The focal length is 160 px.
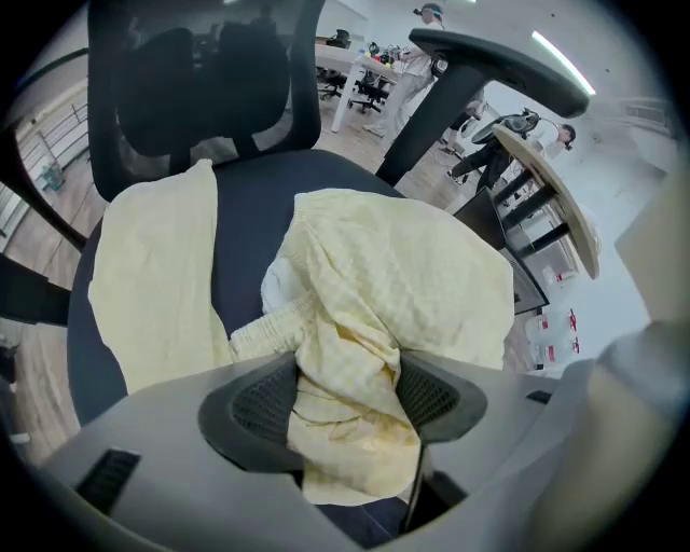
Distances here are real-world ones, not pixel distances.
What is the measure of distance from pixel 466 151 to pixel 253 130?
19.026 feet

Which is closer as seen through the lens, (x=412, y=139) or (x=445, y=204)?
(x=412, y=139)

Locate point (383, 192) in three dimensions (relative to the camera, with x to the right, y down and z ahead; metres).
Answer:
(0.064, -0.135, 0.257)

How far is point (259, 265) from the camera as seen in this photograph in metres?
0.167

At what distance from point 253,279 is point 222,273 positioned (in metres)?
0.038

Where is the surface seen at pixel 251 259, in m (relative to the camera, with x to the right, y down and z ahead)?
(-0.105, -0.014, 0.168)

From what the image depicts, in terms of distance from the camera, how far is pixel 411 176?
154.5 cm

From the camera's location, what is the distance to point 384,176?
1.009ft

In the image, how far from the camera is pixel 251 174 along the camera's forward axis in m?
0.231

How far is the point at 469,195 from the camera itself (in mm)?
2001

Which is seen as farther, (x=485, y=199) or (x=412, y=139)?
(x=485, y=199)

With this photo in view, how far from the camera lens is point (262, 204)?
0.668 ft

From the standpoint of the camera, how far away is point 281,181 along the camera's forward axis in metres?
0.231

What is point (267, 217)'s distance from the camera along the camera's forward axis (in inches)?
7.71

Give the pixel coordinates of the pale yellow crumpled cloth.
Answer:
[404, 276]

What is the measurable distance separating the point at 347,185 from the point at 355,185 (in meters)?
0.013

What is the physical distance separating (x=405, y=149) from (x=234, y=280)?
33.7 centimetres
